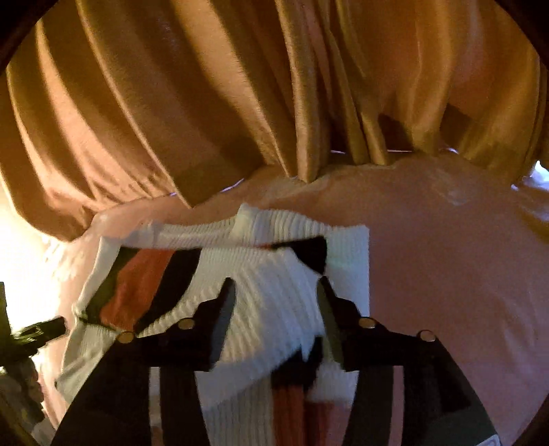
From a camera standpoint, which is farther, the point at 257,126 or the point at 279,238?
the point at 257,126

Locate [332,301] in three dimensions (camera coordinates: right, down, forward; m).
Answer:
(0.028, 0.034, 0.096)

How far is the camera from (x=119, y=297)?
0.237m

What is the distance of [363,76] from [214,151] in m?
0.266

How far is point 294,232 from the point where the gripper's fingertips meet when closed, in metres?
0.112

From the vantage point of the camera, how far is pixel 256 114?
28.2cm

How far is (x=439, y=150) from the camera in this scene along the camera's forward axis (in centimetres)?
28.3

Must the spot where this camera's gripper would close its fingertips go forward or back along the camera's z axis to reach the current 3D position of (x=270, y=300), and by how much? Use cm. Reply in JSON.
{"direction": "forward", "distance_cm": 3.7}

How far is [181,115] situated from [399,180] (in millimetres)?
350

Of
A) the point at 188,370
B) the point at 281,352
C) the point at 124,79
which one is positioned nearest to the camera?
the point at 188,370

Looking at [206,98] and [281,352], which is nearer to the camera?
[281,352]

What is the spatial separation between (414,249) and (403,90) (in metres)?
0.239

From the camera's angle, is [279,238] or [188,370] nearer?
[188,370]

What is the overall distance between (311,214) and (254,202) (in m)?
0.101

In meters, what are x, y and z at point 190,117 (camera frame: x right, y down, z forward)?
(-0.134, -0.178, 0.284)

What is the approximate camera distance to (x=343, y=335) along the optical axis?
0.073m

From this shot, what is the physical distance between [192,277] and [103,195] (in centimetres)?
45.5

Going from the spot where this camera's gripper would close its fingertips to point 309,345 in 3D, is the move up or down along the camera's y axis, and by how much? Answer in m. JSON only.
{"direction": "down", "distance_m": 0.052}

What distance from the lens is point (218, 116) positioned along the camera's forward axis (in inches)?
11.96

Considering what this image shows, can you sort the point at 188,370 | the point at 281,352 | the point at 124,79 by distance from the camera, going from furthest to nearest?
the point at 124,79, the point at 281,352, the point at 188,370

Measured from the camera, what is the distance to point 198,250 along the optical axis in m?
0.259

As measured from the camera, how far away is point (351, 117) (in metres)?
0.268

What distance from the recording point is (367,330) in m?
0.072

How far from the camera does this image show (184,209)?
15.16 inches

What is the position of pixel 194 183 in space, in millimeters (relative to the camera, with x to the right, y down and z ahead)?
(-146, -85, 358)

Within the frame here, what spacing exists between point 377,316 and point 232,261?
16.0 cm

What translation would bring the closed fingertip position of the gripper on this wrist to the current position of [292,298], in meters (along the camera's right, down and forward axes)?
(0.013, 0.019, 0.038)
